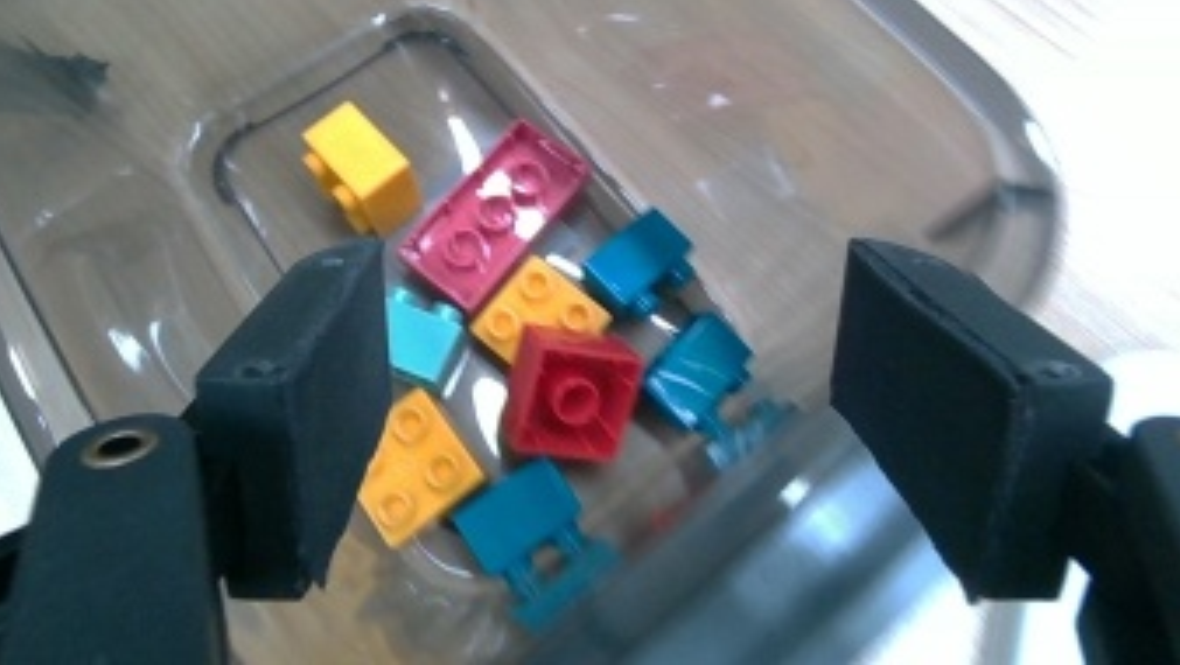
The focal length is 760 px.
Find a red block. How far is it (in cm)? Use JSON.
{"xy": [463, 250], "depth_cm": 24.4}
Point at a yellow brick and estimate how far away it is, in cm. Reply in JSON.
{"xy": [358, 166], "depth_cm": 23.3}
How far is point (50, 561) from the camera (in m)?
0.05
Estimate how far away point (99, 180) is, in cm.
27.4
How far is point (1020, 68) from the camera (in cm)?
28.8
